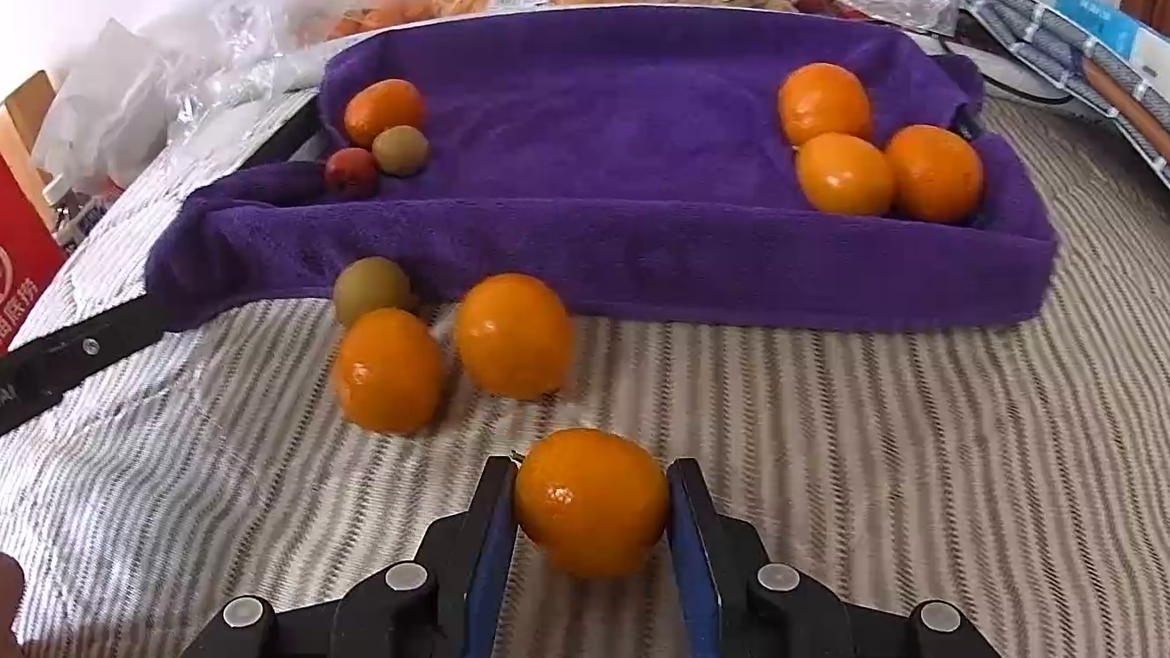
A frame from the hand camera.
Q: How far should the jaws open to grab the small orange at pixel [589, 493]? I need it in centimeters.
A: 3 centimeters
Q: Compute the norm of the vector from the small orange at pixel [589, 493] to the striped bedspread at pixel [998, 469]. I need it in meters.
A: 0.12 meters
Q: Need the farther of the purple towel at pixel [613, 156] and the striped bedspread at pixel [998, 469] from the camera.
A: the purple towel
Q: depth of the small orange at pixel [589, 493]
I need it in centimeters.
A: 10 centimeters
